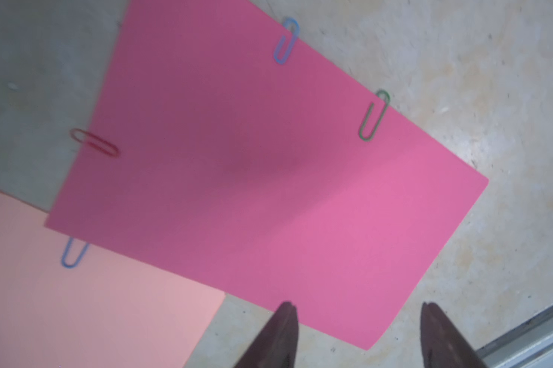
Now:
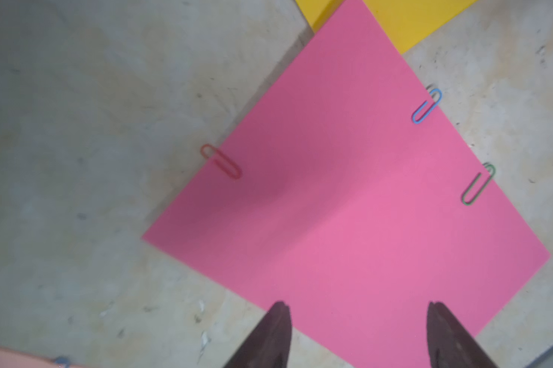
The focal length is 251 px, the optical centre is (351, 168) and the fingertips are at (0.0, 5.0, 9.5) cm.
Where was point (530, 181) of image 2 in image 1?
out of view
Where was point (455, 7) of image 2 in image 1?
out of view
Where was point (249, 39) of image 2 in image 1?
out of view
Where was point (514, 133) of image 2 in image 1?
[545, 55]
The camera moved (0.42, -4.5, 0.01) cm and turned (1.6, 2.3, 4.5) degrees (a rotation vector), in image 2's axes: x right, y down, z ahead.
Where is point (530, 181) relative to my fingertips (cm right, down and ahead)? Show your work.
Same point in image 1: out of view, so can't triangulate
Depth by eye ≈ 15.9 cm
Right of the camera = (x − centre x) × depth ÷ focal length = (530 − 351) × 15.9 ÷ 251 = 11.3 cm
Down from the camera = (y − centre y) × depth ÷ focal length = (181 − 168) × 15.9 ÷ 251 = 0.8 cm
From the fingertips = (right, down, depth) − fingertips = (11.3, 0.8, 15.9) − (0.0, 5.0, 9.5) = (11.3, -4.2, 6.4) cm
Between the fingers? no
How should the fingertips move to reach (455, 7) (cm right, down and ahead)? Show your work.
Same point in image 1: out of view, so can't triangulate
Depth by eye ≈ 12.5 cm
Right of the camera ≈ 5.1 cm
Down from the camera ≈ -7.6 cm
From the fingertips = (right, down, depth) − fingertips = (5.1, -7.6, 12.5) − (0.0, 5.0, 9.5) = (5.1, -12.6, 3.0) cm
Between the fingers? no
